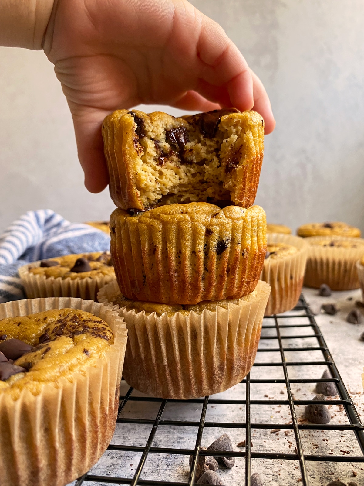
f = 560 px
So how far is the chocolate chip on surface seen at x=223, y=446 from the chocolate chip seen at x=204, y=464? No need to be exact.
1 centimeter
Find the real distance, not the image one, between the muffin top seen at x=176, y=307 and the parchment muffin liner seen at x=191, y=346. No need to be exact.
2 centimeters
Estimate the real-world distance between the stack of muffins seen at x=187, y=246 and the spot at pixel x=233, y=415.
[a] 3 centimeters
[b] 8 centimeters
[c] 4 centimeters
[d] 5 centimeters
[b] 8 centimeters
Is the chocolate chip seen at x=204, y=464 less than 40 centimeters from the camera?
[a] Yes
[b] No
[a] Yes
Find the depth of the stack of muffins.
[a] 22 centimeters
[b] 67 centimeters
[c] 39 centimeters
[a] 22 centimeters
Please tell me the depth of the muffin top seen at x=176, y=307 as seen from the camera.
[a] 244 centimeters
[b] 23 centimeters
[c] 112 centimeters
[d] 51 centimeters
[b] 23 centimeters
